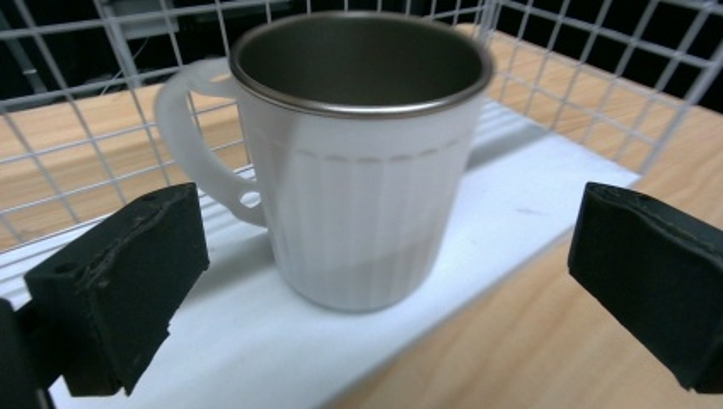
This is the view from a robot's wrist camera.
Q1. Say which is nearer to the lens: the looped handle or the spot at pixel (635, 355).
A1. looped handle

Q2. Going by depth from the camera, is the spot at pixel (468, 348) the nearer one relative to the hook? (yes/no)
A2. Hook not visible.

